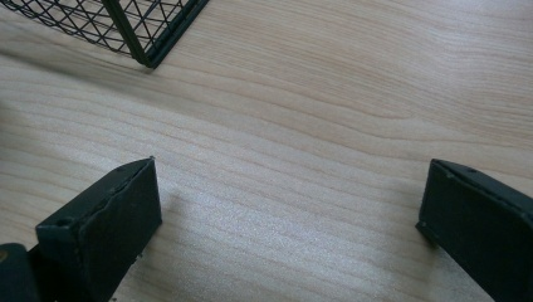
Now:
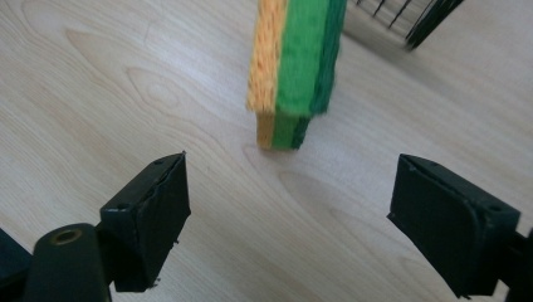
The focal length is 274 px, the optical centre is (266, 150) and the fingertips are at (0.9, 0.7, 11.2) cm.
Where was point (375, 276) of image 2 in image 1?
out of view
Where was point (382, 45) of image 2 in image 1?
[108, 71]
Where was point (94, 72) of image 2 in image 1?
out of view
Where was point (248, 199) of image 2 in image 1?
out of view
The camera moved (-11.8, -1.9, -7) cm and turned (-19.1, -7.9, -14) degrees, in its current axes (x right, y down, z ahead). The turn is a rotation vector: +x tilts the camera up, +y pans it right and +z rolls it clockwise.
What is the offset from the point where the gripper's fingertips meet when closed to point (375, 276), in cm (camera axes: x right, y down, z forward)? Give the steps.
Match in image 1: out of view, so can't triangulate
Depth by eye ≈ 16.2 cm
Right of the camera = (x - centre x) × depth / focal length = (375 - 266) × 16.2 / 274 = 6.4 cm
Down from the camera = (y - centre y) × depth / focal length = (276 - 150) × 16.2 / 274 = 7.4 cm
Offset = (right, down, depth) - fingertips = (6.4, 7.4, 16.2) - (0.9, 0.7, 11.2) = (5.5, 6.7, 5.0) cm
Would closing now pinch that exact spot? no
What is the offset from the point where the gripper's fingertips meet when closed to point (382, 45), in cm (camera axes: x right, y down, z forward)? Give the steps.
Match in image 1: (108, 71)
Lens distortion: small
Without the rotation = (108, 71) rotated by (19.1, 7.9, 14) degrees = (168, -71)
Parallax in x = 168 - 382 = -214 px
Pixels from centre = 168 - 266 = -98 px
Depth = (focal length × move right - pixels from centre × move ahead) / parallax = (274 × (-11.8) - (-98) × (-7)) / (-214) = (-3233.2 - 686) / (-214) = -3919.2 / (-214) = 18.3 cm
Right of the camera ≈ 7.9 cm
Down from the camera ≈ -7.0 cm
Offset = (right, down, depth) - fingertips = (7.9, -7.0, 18.3) - (0.9, 0.7, 11.2) = (7.0, -7.7, 7.1) cm
Would closing now pinch that exact spot? no
